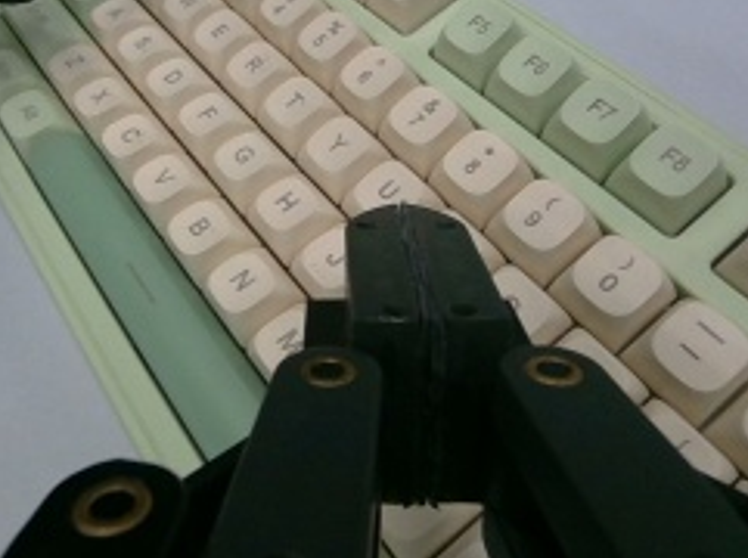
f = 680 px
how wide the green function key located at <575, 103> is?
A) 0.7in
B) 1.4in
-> A
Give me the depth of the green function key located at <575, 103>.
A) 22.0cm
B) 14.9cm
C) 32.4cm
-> B
